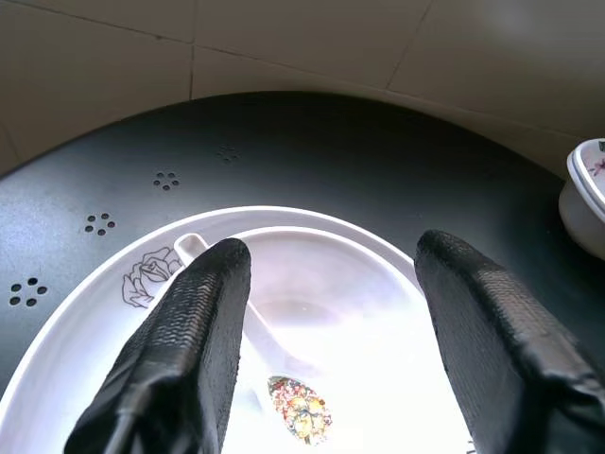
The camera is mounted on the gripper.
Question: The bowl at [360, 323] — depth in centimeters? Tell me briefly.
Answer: Depth: 19.7 cm.

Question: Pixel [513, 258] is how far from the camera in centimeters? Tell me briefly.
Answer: 30.3 cm, roughly.

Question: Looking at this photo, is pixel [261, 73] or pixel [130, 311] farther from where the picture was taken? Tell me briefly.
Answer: Pixel [261, 73] is further.

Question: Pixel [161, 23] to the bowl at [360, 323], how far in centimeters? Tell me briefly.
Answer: Approximately 31.2 cm.

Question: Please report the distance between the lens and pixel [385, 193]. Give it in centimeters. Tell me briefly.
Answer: 30.7 cm from the camera.

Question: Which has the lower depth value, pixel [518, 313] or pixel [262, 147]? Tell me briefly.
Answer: Closer: pixel [518, 313]

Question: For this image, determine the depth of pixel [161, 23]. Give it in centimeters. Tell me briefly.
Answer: Maybe 34.1 cm.

